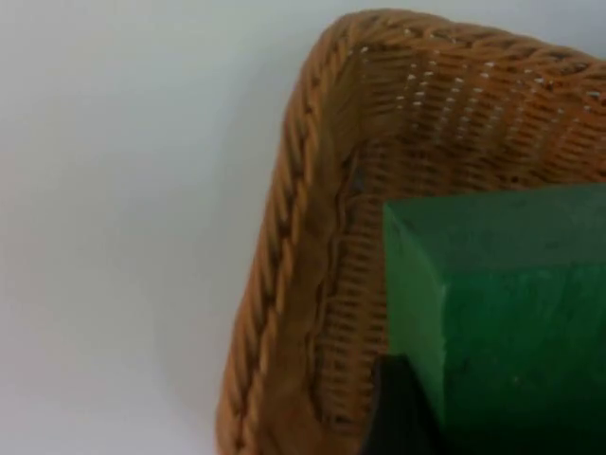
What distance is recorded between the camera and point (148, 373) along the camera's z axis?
0.250 m

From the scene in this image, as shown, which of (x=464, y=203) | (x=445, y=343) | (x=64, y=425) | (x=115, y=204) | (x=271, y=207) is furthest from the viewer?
(x=115, y=204)

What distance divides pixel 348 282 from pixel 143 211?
0.099m

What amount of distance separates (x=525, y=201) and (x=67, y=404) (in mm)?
205

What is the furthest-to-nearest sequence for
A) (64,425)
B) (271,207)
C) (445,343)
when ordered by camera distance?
(64,425), (271,207), (445,343)

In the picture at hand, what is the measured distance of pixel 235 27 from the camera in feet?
0.957

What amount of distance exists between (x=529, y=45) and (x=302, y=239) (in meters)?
0.121

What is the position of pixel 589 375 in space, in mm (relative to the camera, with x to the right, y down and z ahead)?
(46, 22, 94)

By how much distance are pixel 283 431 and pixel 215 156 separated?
131 millimetres

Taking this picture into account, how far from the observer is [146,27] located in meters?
0.287

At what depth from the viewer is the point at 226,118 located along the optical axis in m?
0.280

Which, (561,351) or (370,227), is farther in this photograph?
(370,227)

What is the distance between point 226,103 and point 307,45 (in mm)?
51

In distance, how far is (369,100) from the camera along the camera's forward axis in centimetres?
25.2

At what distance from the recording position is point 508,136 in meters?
0.265

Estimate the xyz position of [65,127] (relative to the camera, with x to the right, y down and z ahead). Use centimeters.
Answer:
(-11.1, -5.1, 27.1)

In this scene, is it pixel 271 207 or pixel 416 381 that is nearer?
pixel 416 381

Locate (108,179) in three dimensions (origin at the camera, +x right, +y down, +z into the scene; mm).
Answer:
(-91, -27, 267)

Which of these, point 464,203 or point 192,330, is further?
point 192,330

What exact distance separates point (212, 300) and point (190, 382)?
0.036m

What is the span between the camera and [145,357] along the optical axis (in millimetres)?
251

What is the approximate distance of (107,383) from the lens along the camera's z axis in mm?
247

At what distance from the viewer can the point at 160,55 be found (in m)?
0.284
